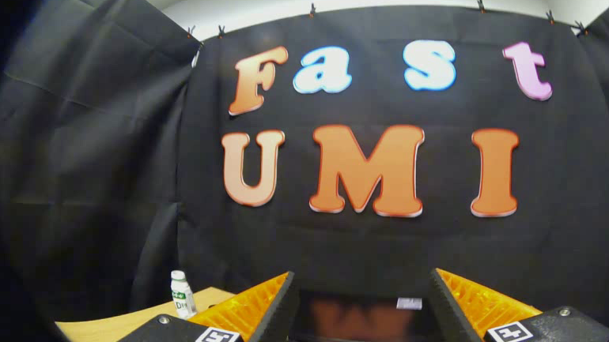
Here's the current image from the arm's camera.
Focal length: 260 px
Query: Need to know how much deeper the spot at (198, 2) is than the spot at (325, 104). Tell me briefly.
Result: Close to 84.9 cm.
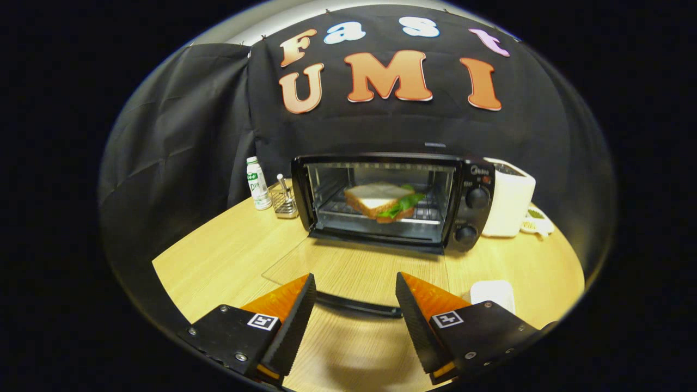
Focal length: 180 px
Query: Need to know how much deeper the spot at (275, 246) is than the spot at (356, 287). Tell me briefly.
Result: Close to 10.8 cm.
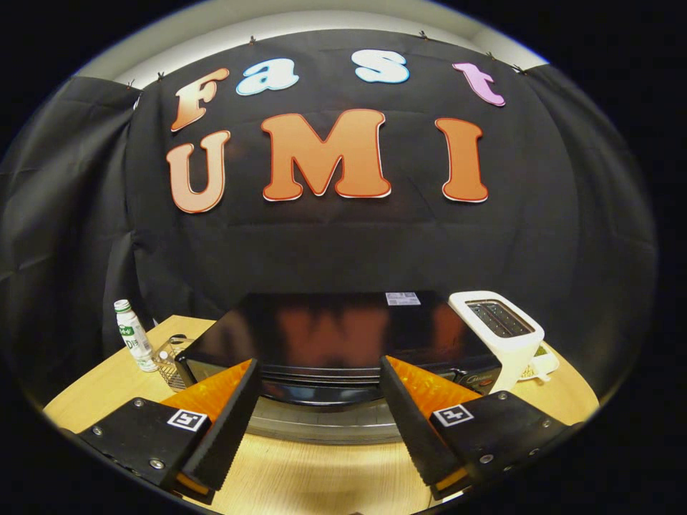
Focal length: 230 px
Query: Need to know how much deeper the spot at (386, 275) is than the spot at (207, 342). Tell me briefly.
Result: Close to 41.9 cm.
